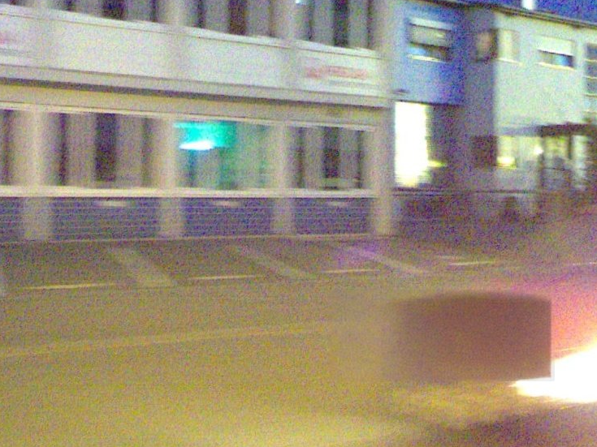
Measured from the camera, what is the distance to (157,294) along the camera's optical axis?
422 inches

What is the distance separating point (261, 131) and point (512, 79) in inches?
712

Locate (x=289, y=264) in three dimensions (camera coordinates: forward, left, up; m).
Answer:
(14.59, 0.21, -0.71)

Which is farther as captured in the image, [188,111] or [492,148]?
[492,148]

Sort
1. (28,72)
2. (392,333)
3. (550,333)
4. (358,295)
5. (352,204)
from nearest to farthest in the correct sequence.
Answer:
1. (550,333)
2. (392,333)
3. (358,295)
4. (28,72)
5. (352,204)

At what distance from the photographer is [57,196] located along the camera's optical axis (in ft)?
50.3

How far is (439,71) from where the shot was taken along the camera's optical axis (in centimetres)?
3386

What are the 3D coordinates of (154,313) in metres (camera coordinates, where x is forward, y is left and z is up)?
(9.66, 1.77, -1.05)

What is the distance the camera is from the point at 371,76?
1985 cm

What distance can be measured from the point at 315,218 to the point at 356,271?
5.09m

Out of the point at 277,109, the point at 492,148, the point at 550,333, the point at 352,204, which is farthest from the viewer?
the point at 492,148

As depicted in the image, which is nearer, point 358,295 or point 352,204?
point 358,295

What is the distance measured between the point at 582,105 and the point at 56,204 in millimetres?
28188

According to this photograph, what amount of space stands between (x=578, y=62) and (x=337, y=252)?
24.5 m

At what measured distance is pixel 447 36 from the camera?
33.9 meters

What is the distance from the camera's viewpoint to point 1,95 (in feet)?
47.5

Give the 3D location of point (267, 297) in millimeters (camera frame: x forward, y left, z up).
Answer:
(11340, 464, -989)

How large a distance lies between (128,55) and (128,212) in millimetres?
3097

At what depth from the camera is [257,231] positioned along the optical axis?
18.3m

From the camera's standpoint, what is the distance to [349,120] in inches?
784

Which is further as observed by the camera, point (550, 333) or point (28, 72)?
point (28, 72)

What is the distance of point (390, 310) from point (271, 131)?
8871mm

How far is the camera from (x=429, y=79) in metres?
33.5
